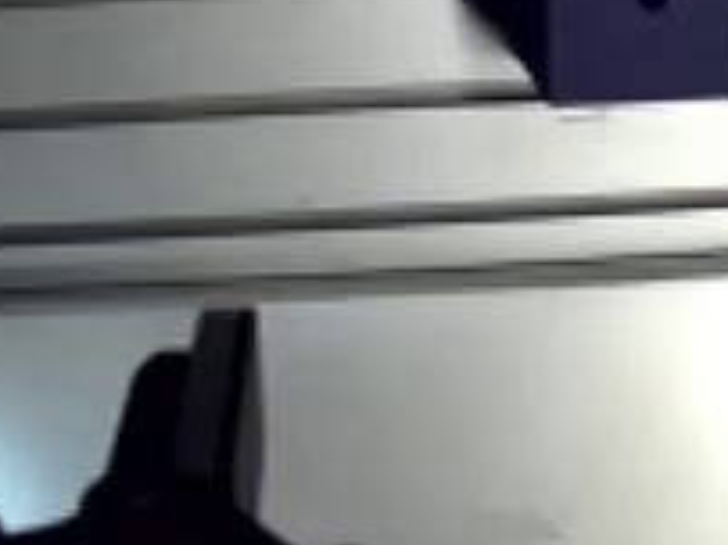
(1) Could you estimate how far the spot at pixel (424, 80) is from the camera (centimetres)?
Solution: ~54.3 centimetres.
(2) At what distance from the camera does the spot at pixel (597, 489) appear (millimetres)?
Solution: ~608 millimetres.
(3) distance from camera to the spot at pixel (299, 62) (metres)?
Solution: ~0.538 metres.
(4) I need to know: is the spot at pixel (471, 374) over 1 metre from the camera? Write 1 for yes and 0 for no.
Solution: 0
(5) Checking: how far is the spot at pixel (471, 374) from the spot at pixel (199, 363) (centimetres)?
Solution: ~43.7 centimetres.
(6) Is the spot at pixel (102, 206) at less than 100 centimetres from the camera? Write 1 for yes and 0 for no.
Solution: 1
